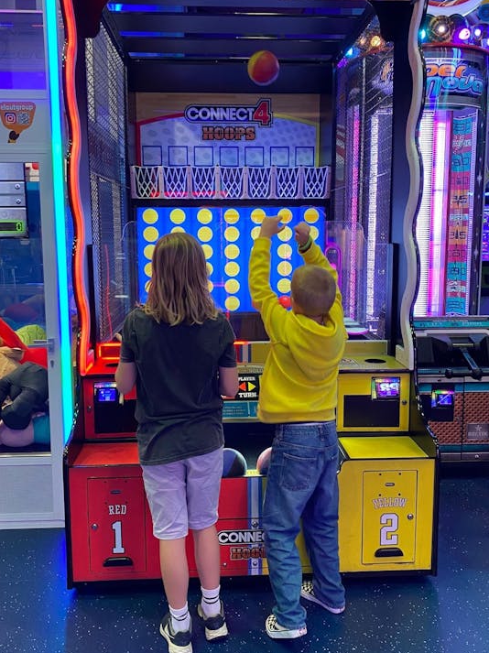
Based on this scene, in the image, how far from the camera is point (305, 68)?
3.55m

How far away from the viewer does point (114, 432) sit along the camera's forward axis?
9.48 ft

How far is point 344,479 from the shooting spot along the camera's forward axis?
265 cm

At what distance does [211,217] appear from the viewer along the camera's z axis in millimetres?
3226

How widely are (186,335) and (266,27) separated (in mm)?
2119

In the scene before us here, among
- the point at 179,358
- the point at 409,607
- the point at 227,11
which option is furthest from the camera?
the point at 227,11

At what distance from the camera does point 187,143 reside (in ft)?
11.7

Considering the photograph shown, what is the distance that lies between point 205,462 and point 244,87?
2.37m

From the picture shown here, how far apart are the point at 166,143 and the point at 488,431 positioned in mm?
2743

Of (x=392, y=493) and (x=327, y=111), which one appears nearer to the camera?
(x=392, y=493)

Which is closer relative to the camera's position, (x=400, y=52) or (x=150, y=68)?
(x=400, y=52)

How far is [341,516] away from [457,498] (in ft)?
4.46

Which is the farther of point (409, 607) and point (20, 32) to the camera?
point (20, 32)

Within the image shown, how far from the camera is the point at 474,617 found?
8.27ft

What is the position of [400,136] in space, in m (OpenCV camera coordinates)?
(0.75, -0.91, 2.86)

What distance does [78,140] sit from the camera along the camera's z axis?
261 centimetres

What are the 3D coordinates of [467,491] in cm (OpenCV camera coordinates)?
(141, 104, 380)

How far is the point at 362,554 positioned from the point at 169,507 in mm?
996

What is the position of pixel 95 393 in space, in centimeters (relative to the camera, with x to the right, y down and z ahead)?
(-69, 31, 278)

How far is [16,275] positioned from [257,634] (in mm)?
2110

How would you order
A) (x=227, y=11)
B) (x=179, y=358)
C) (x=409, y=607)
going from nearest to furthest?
(x=179, y=358)
(x=409, y=607)
(x=227, y=11)

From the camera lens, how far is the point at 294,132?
3653 mm

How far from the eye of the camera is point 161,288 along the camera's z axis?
209 cm
